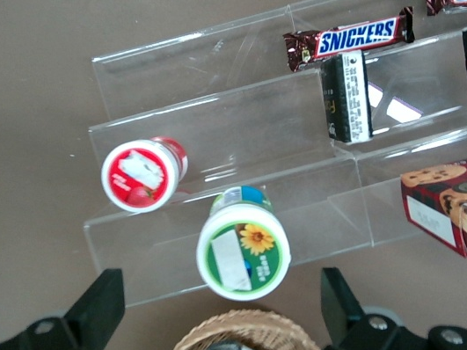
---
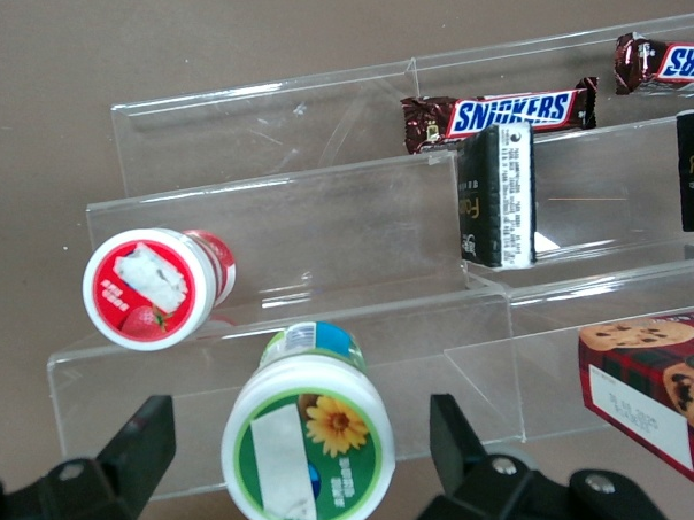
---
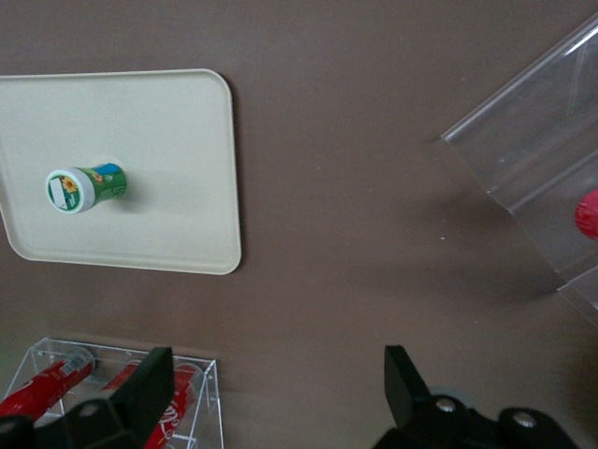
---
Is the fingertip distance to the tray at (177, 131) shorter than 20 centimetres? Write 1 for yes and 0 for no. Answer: 0
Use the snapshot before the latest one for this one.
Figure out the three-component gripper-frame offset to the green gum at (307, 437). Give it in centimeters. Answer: right: 0 centimetres, down: 0 centimetres, back: 2 centimetres
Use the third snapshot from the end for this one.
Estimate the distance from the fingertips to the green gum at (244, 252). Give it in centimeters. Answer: 4 centimetres
